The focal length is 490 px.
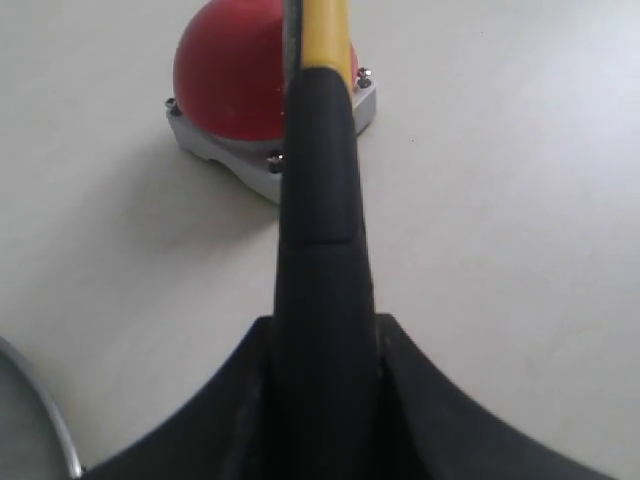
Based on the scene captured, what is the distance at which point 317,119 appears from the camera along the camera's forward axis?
0.331 feet

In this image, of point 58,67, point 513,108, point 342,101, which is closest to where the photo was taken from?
point 342,101

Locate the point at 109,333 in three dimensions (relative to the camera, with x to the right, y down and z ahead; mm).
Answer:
(-94, 52, 223)

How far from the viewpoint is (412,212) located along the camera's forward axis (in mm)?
241

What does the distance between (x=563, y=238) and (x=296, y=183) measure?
0.576 ft

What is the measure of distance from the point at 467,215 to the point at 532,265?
0.036 metres

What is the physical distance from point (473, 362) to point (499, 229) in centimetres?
6.5

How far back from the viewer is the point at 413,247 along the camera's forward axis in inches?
9.09

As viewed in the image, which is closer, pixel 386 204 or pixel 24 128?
pixel 386 204

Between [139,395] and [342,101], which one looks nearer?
[342,101]

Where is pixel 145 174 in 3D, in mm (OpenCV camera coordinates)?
(-94, -24, 270)

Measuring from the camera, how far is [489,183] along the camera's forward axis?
245 millimetres

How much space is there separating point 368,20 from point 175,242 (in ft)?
0.619

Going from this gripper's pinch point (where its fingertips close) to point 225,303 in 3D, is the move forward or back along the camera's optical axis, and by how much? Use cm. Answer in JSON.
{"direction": "forward", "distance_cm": 10.5}

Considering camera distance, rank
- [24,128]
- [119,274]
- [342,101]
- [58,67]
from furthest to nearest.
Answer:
[58,67] → [24,128] → [119,274] → [342,101]

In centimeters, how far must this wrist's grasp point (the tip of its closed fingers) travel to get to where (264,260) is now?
11.9

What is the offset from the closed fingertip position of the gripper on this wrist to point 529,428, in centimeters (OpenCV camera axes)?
(7.8, 4.7, 6.7)

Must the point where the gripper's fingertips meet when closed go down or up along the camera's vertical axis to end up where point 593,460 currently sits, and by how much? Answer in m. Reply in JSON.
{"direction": "down", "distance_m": 0.056}

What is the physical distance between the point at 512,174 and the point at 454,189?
3.0 cm

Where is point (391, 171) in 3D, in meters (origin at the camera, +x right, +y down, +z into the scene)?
(0.038, -0.024, 0.255)

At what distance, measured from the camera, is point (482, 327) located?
208 mm

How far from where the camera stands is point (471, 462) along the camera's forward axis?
0.060 m

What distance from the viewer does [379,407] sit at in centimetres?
7.8

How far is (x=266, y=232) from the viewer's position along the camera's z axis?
0.796ft

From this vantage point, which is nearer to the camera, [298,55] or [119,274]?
[298,55]

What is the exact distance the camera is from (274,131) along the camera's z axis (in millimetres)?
221

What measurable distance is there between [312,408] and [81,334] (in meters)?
0.184
